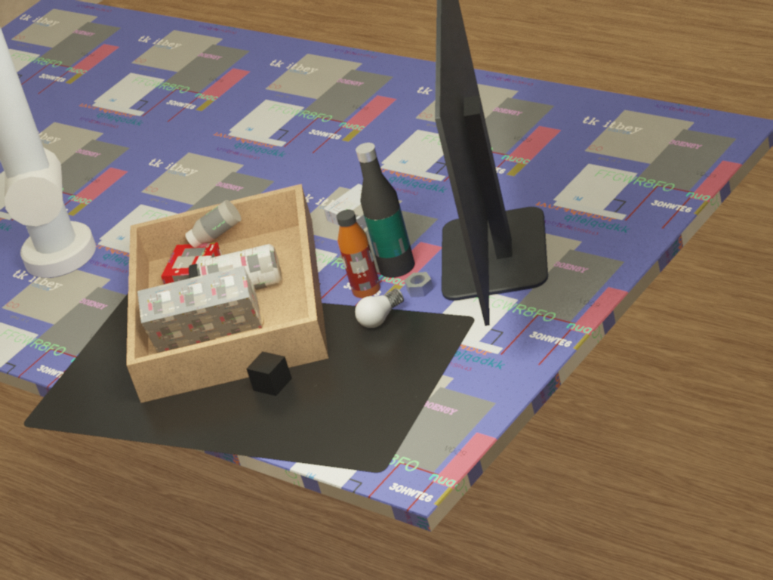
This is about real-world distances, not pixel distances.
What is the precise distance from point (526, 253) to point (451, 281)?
13.0cm

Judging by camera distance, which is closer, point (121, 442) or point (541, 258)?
point (541, 258)

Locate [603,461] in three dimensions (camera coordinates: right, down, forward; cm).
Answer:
(43.4, 34.4, 393.7)

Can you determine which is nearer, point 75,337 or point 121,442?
point 75,337

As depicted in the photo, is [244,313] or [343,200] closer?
[244,313]

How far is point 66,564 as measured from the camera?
13.278 ft

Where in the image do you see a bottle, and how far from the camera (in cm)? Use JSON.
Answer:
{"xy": [357, 256], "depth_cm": 309.9}

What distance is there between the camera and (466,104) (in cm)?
300.8

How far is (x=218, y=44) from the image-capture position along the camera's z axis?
3.973 meters

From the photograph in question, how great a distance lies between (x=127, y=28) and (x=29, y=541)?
1097mm

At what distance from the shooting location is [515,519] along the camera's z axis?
385.9cm

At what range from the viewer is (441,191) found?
3350 millimetres

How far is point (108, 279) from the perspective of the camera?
3358mm

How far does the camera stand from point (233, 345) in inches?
118.40

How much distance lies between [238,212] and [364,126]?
1.267 feet

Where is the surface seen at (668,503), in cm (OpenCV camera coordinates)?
(54.5, 41.2, 380.0)

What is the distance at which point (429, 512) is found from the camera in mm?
2702

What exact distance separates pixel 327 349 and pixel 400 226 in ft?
0.779
